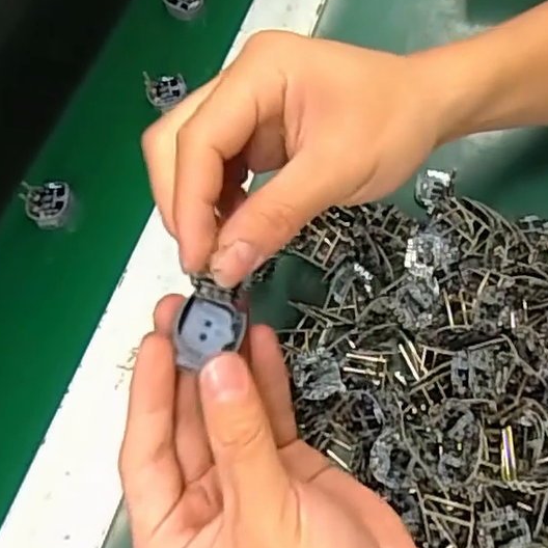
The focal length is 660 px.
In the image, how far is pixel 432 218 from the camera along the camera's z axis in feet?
1.161

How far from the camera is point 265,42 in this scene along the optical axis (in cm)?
22.4

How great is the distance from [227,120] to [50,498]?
0.228m

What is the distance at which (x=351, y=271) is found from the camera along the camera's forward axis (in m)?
0.366

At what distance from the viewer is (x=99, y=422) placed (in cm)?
36.5

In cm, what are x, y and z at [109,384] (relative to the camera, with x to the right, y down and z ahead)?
(-8.4, 5.4, 36.9)

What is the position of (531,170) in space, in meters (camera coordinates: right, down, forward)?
(0.158, -0.063, 0.384)

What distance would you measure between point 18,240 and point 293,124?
0.807 ft

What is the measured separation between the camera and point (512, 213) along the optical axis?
372mm

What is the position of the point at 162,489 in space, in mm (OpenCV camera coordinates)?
(-37, 72, 250)

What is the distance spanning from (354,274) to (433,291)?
46mm

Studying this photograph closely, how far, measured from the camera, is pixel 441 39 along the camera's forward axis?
0.428 meters

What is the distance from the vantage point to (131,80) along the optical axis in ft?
1.386

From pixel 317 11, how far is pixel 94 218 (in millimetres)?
204

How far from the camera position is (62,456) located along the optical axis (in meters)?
0.362

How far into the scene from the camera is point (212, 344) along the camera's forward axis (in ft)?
0.828

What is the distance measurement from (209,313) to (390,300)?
0.394ft
